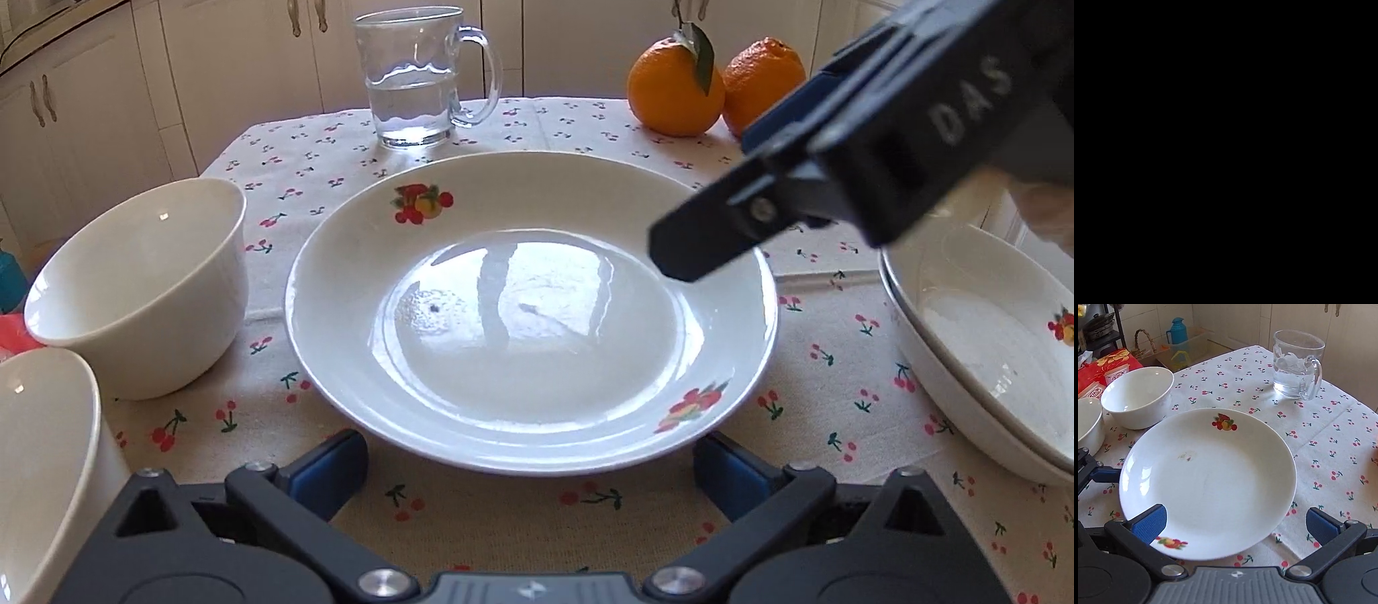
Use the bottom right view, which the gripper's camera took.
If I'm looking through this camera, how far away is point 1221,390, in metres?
0.355 metres

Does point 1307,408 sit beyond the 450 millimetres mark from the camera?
no

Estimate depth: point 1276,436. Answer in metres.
0.240 metres

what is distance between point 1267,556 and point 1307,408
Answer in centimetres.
23.7 centimetres

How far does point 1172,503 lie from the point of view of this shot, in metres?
0.226 metres

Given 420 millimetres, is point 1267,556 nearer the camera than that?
yes

